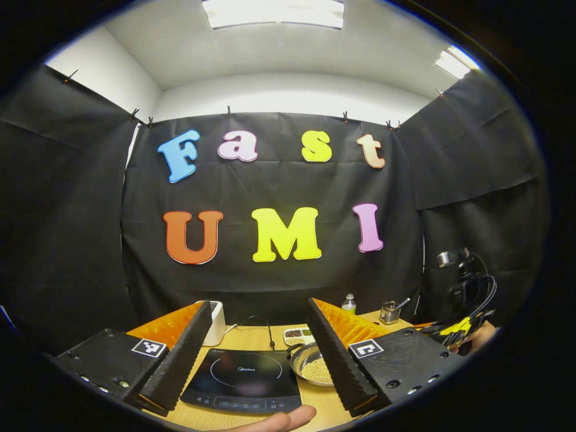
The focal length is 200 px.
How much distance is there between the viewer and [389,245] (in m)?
1.044

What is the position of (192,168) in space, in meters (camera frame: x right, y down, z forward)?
(-0.552, -0.325, 0.998)

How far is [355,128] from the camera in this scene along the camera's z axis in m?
1.261

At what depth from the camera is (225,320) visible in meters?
0.804

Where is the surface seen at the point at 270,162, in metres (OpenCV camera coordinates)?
(-0.095, -0.354, 1.082)

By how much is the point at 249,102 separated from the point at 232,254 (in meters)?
1.258

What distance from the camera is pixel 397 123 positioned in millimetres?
1357

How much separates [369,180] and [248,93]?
121.3 centimetres

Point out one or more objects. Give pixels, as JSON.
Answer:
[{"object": "cooktop", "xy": [242, 378]}, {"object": "pot", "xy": [311, 365]}]

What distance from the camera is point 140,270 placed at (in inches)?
30.39

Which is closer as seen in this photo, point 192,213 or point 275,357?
point 275,357

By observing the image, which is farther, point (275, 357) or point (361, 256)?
point (361, 256)

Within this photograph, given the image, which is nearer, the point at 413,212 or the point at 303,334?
the point at 303,334

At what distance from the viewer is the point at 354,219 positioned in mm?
1054

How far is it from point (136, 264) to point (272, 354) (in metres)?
0.865

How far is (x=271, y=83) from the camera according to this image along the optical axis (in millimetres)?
1319

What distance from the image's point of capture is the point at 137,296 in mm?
732

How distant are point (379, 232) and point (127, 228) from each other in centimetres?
146.8
